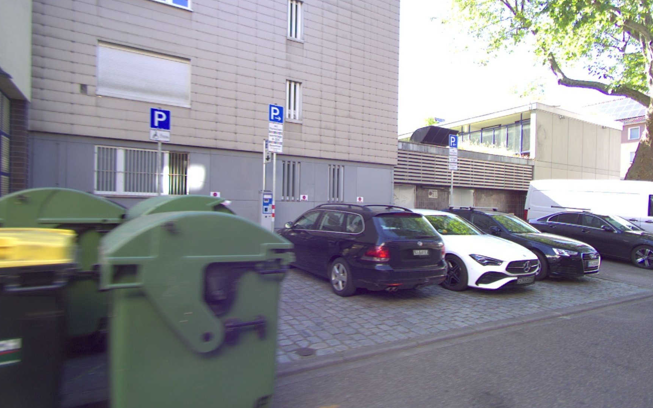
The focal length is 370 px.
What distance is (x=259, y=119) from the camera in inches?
487

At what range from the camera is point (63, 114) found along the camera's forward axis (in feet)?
31.5

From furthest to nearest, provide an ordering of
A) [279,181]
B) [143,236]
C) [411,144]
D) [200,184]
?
1. [411,144]
2. [279,181]
3. [200,184]
4. [143,236]

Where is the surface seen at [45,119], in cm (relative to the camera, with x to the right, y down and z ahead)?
(-721, -208, 944)

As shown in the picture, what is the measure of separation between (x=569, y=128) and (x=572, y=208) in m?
10.4

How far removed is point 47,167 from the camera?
9541 mm

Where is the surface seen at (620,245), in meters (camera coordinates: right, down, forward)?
(8.60, 1.16, 10.72)

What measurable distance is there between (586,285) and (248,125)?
1004 centimetres

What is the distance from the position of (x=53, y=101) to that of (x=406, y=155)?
1226 cm

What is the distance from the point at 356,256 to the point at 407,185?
12.1 meters

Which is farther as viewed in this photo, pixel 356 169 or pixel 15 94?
pixel 356 169

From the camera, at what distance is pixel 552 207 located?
15.1 m

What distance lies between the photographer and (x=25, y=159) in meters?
9.21

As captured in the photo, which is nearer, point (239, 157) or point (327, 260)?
point (327, 260)

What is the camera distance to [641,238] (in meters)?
10.3

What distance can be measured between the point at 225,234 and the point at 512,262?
19.9 ft

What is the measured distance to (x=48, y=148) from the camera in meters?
9.57

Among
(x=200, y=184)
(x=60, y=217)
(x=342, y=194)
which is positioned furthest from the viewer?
(x=342, y=194)

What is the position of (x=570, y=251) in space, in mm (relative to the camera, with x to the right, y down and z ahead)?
(5145, 973, 7726)

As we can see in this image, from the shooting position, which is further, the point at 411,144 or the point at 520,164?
the point at 520,164

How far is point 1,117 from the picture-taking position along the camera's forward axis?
8452mm

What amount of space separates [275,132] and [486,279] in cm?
582

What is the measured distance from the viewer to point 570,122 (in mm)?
22372
